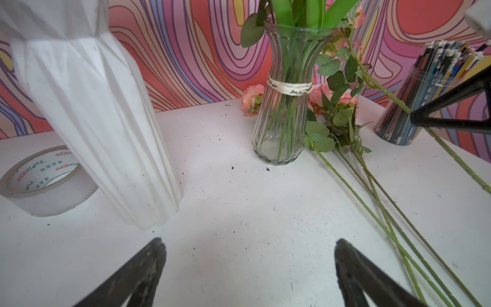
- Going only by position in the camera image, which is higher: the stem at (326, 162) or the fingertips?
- In the camera image, the stem at (326, 162) appears higher than the fingertips.
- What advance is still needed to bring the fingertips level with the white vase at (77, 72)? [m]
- Still 0.065m.
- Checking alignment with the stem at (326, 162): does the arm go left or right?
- Pretty sure it's right.
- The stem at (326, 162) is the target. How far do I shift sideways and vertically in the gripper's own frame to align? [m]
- The gripper should go 0.159m right and 0.086m down.
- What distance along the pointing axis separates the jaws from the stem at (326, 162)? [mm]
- 233mm forward.
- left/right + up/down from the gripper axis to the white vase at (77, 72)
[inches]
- Move the gripper 4.5in left and 3.2in up.
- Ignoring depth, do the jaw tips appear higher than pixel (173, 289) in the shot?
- Yes.
